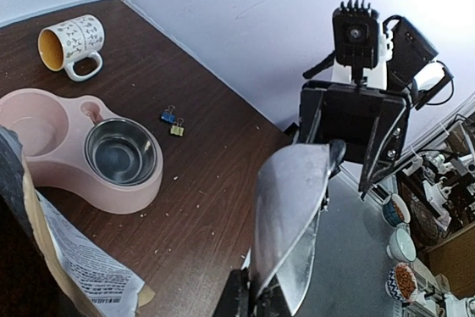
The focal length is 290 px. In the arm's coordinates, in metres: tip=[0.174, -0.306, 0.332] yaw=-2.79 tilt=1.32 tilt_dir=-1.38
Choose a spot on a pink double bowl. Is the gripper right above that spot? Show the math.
Pink double bowl: pixel (91, 152)
Spot straight below the gripper: below the image
Gap right in the image ≈ -0.110 m
Gap up in the image ≈ 0.235 m
Image right, in the arm's axes = (cos(yaw), sin(yaw)) = (cos(-2.79), sin(-2.79)) = (-0.939, -0.344)
Image up, in the arm's axes = (-sin(yaw), cos(yaw)) = (0.344, -0.939)
Move = gap right · image right + gap up · image up = -0.110 · (-0.939, -0.344) + 0.235 · (0.344, -0.939) = (0.184, -0.183) m
New position = tip + move = (0.174, -0.306) + (0.184, -0.183) = (0.358, -0.489) m
Distance to move = √(0.184² + (-0.183)²) = 0.260 m
Lined up (within 0.02 m)? 0.260 ≥ 0.02, so no
